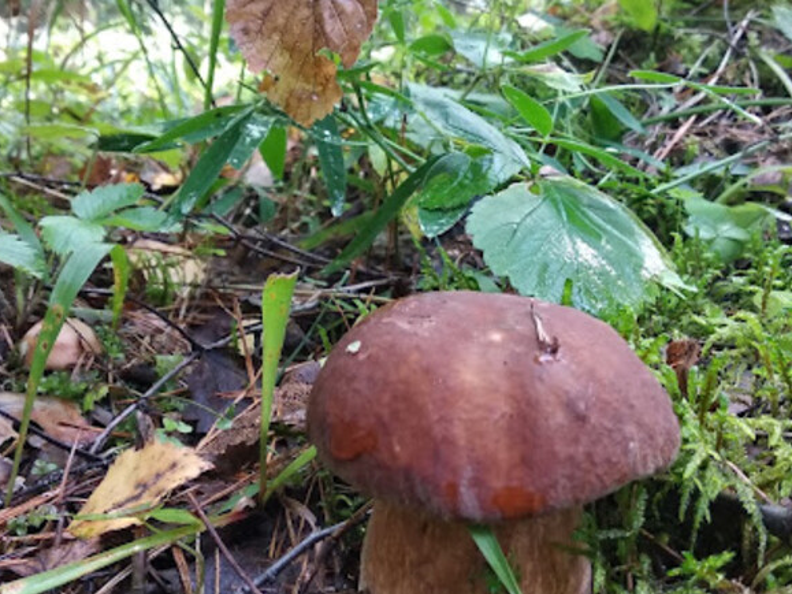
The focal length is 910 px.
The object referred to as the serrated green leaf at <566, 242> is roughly 2.7 inches long.
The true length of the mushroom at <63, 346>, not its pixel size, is 1.2 inches.
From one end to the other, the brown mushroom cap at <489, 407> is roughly 3.4 inches.
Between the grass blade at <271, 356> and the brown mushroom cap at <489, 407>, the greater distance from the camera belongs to the grass blade.
